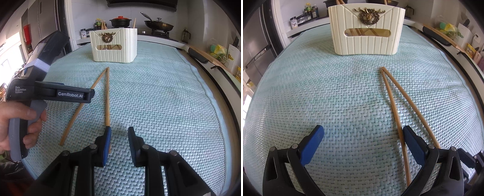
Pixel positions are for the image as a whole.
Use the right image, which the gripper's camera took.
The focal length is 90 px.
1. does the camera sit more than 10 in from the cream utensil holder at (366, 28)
Nope.
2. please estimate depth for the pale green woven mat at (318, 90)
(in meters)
0.145
